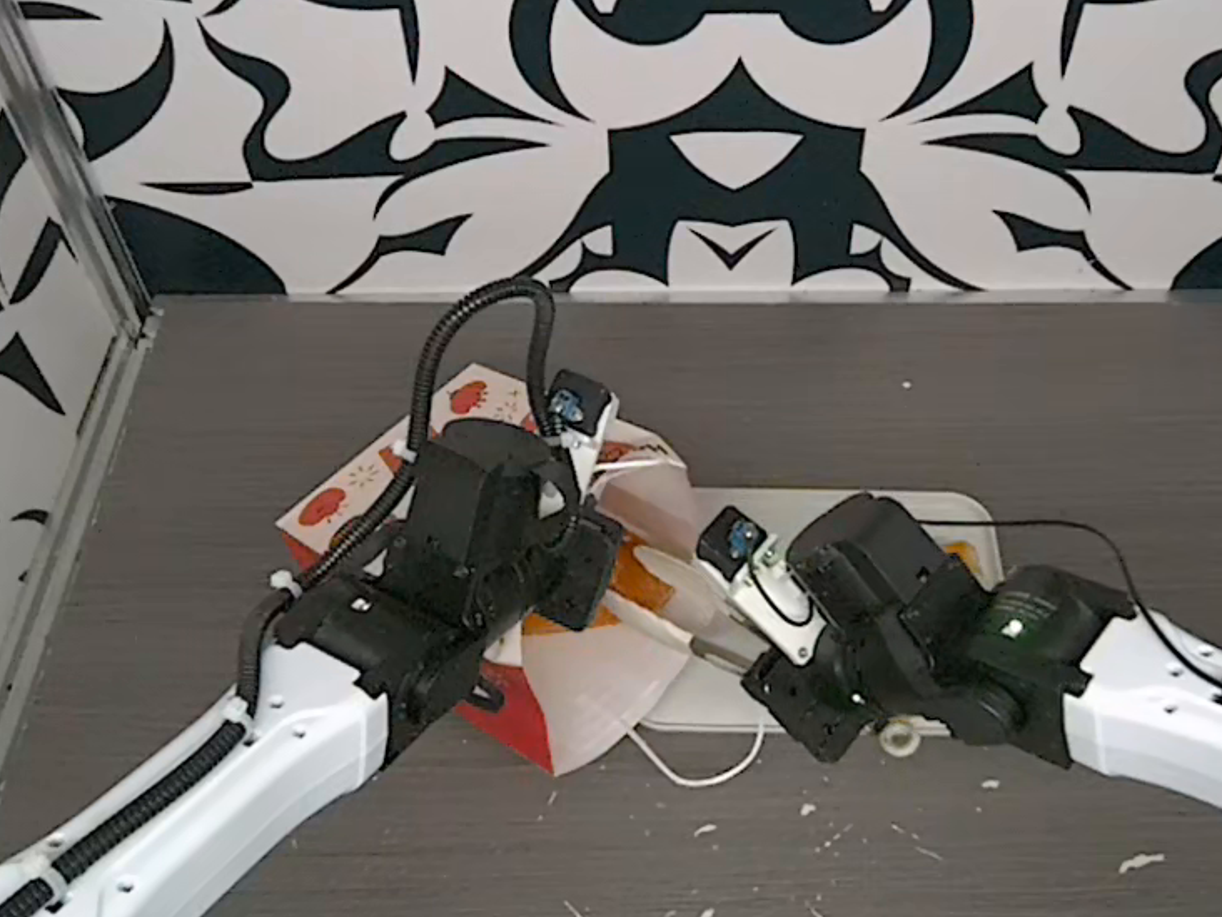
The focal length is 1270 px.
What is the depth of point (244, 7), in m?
1.031
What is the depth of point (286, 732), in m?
0.528
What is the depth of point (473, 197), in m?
1.185
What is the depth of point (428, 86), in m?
1.087
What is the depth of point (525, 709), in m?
0.813
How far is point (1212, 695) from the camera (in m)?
0.525
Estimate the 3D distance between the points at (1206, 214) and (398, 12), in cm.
76.2
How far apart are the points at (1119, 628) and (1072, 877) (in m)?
0.388
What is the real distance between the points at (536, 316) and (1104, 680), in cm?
32.4
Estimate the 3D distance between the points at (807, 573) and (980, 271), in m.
0.704
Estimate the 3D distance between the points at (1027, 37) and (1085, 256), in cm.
26.6
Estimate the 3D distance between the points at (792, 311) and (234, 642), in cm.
82.5
